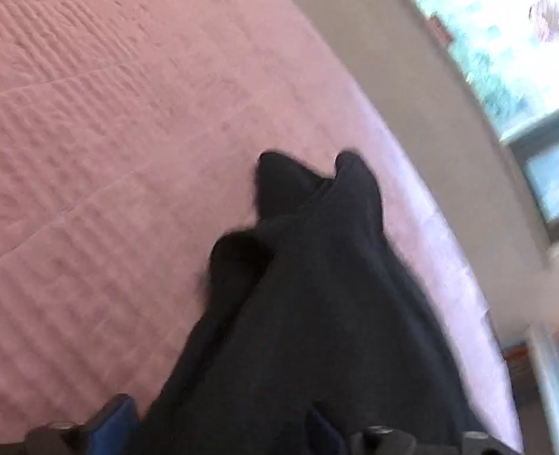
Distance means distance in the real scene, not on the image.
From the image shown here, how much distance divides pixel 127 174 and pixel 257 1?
0.666 meters

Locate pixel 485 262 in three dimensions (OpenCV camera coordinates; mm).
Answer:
(1056, 143, 2097)

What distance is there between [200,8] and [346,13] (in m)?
1.651

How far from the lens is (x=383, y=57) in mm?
1877

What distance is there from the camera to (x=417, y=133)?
1959 millimetres

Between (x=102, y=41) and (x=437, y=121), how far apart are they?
76.07 inches

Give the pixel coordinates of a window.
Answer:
(547, 58)

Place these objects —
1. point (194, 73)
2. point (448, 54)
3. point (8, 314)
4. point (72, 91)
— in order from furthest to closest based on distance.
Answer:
1. point (448, 54)
2. point (194, 73)
3. point (72, 91)
4. point (8, 314)

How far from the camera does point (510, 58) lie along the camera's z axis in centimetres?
184.5

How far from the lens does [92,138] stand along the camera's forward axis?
17.9cm

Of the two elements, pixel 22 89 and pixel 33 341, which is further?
pixel 22 89

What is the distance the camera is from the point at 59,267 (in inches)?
5.23

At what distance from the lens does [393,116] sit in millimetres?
1949

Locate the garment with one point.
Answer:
(315, 331)

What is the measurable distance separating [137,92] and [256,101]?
0.179m

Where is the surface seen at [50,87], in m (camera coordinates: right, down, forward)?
(-0.098, -0.066, 0.172)

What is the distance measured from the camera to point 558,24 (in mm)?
1707

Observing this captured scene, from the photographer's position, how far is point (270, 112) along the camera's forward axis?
411 mm

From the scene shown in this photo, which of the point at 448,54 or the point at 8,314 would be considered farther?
the point at 448,54
